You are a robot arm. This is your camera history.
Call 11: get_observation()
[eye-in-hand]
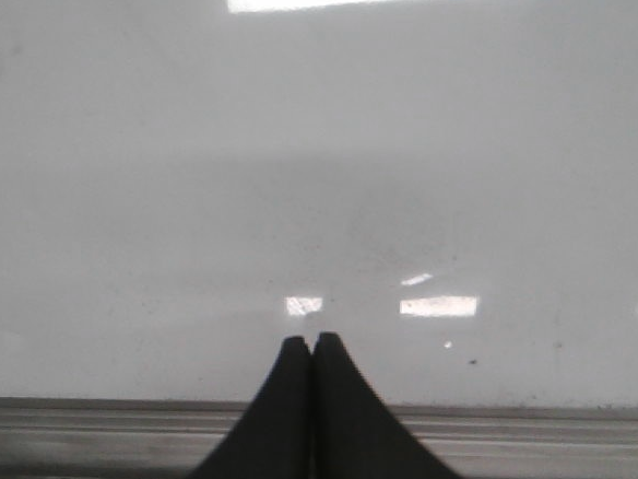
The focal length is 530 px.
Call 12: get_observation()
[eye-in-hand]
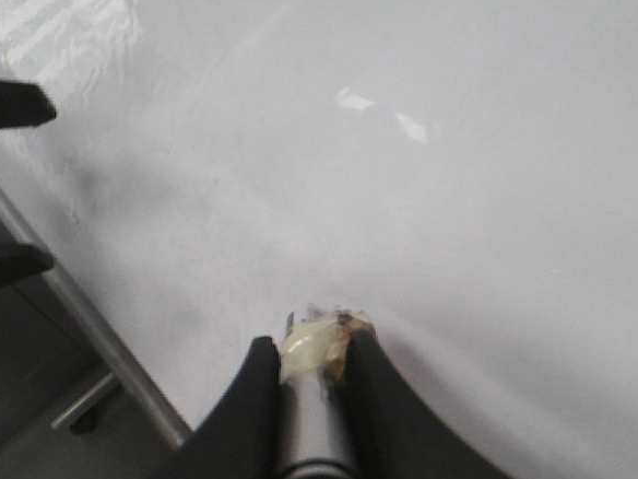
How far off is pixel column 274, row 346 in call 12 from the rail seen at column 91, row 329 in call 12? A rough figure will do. Approx. 28 cm
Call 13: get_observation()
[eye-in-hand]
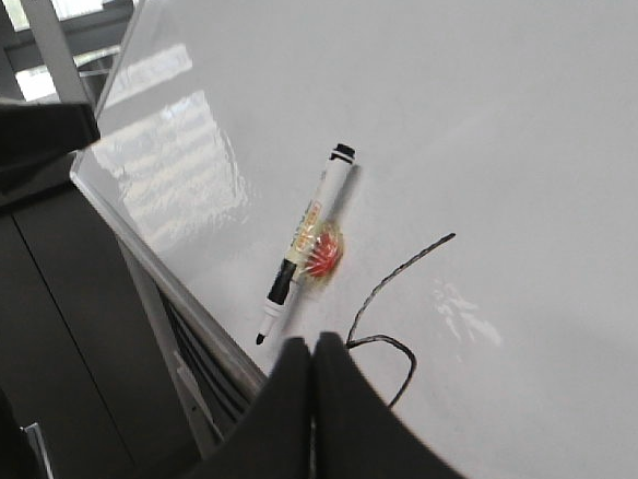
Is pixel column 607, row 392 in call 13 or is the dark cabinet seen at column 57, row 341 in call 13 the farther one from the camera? The dark cabinet seen at column 57, row 341 in call 13
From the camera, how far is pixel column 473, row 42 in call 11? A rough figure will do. Approx. 16 cm
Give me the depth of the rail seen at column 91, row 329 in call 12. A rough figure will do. Approx. 35 cm
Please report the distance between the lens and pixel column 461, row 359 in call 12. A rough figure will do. Approx. 19 cm
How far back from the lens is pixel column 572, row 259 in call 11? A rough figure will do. Approx. 15 cm
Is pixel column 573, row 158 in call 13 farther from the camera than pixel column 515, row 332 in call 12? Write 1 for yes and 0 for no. 1
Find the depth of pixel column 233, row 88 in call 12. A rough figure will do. Approx. 25 cm
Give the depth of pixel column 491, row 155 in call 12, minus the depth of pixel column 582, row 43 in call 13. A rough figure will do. -8 cm
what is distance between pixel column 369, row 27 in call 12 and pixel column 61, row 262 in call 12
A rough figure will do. Approx. 29 cm
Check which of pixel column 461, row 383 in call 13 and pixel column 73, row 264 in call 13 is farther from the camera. Pixel column 73, row 264 in call 13
